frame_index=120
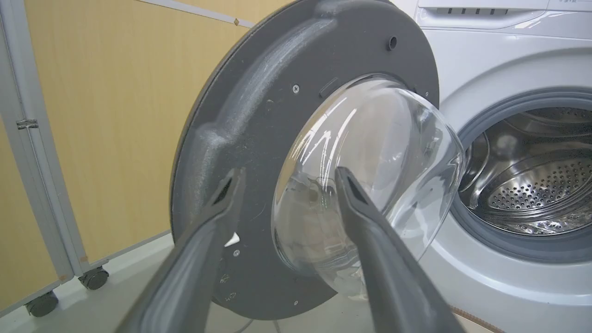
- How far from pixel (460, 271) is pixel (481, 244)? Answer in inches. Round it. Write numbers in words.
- three inches
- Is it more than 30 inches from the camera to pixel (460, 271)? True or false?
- false
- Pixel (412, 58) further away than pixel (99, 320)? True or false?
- false
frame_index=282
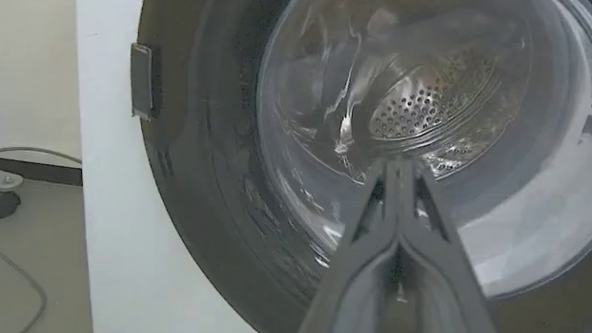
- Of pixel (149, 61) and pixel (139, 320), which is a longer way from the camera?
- pixel (139, 320)
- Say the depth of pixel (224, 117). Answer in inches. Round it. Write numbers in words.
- eighteen inches
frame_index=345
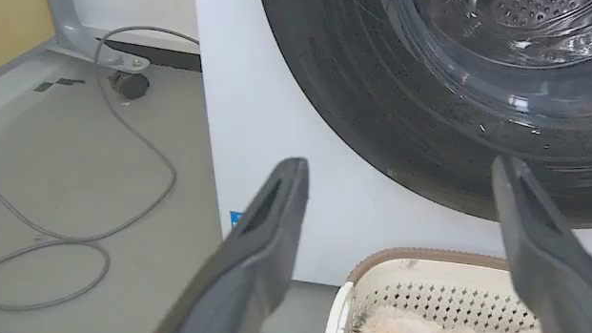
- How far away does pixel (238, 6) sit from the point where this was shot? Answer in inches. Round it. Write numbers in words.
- sixteen inches
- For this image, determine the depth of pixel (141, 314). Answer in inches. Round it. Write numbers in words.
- twenty-six inches
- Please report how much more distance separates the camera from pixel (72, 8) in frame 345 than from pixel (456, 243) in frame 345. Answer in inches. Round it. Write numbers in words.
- twenty-one inches
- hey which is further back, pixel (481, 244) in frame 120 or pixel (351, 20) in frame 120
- pixel (481, 244) in frame 120
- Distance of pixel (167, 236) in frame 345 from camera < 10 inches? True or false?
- false
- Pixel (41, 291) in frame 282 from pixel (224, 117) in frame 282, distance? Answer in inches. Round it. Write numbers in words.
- twenty-four inches
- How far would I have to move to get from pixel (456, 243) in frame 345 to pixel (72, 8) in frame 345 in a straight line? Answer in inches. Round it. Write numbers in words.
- thirty-seven inches
